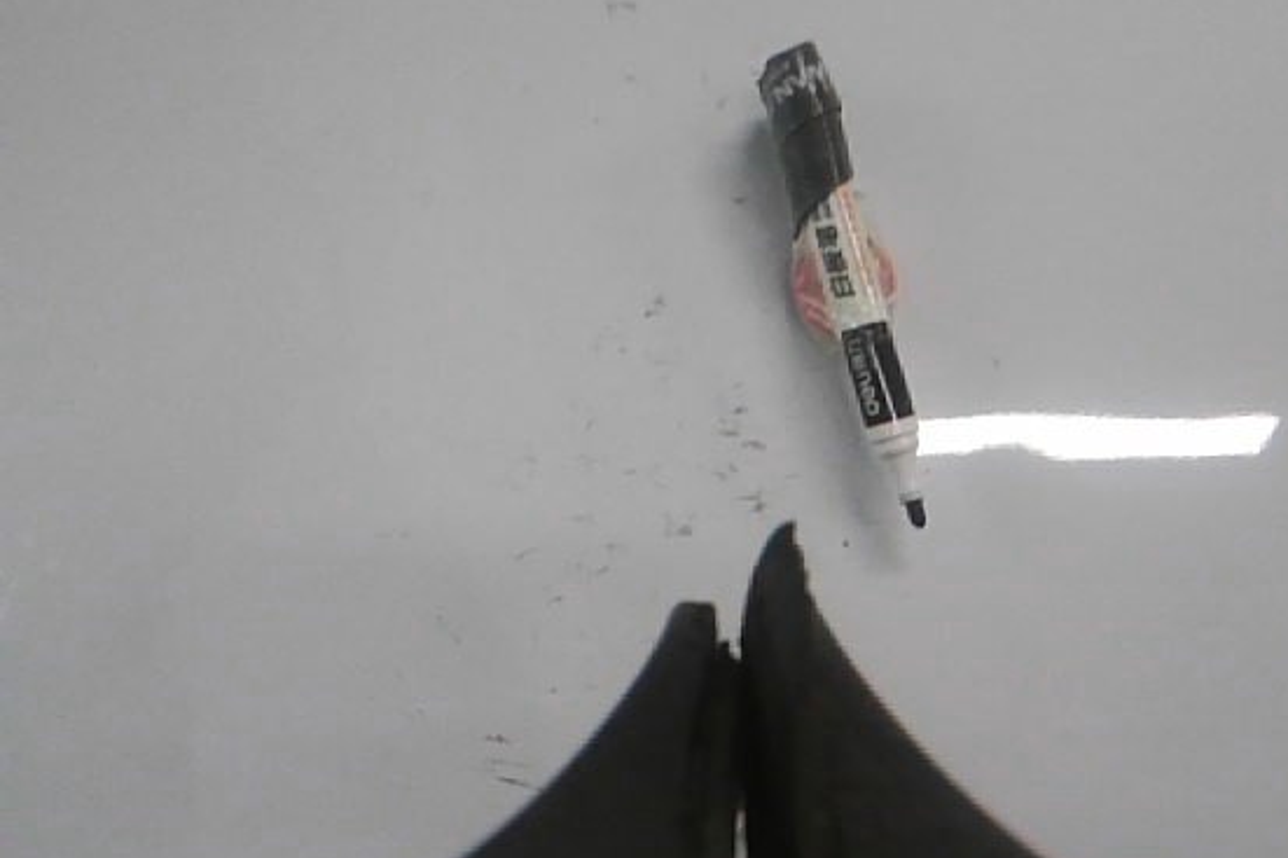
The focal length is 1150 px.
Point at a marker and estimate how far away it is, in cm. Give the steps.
Position in the image: (845, 279)
Edges: (804, 42), (870, 444)
Size in pixels = sqrt((870 - 804)^2 + (444 - 42)^2) = 407 px
Actual size ≈ 11.0 cm
Depth = focal length * actual size / size in pixels = 1150 * 11.0 / 407 = 31.1 cm
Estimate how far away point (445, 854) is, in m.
0.332
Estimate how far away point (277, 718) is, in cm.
33.8
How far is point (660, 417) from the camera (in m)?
0.338
